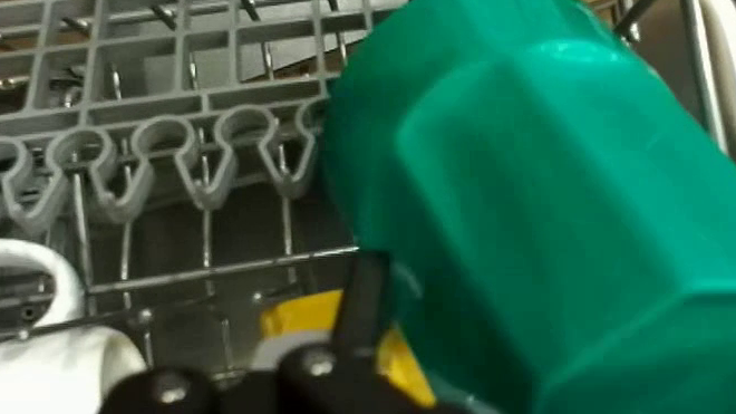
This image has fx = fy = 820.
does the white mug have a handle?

Yes, the white mug has a handle.

How far off is point x=560, y=282 from whoever took this picture? Round it.

Approx. 13 centimetres

How far does point x=618, y=196 lie from the point of view of this shot? Round it.

Approx. 13 centimetres

How far is point x=61, y=12 from me, looking through this camera? Round it.

Approx. 24 centimetres

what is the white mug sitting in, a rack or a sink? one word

Rack

From the camera, how far is the small green faceted plastic cup near x=577, y=202? Round it.

Approx. 14 centimetres

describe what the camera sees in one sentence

A close-up of a dishwasher rack with a green faceted plastic cup on the right, a white mug at the lower left, and a black and yellow gripper at the bottom.

